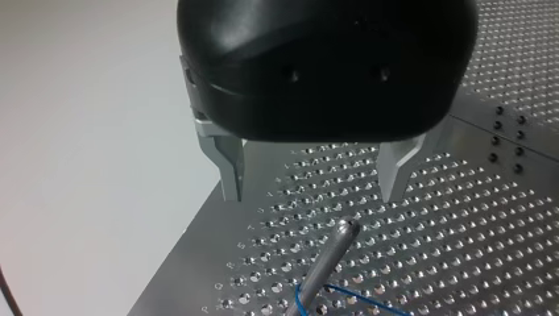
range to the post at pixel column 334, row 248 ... 206 millimetres.
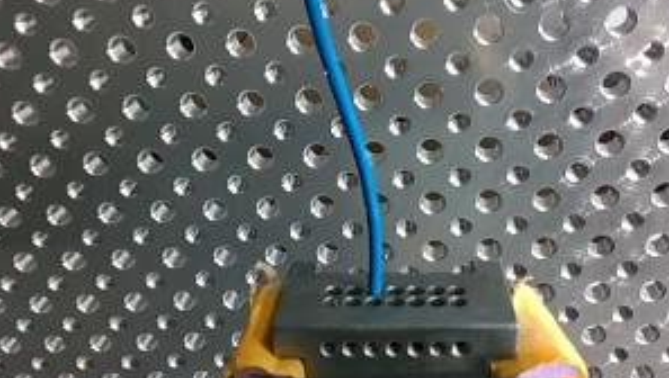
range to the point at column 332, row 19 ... 219 millimetres.
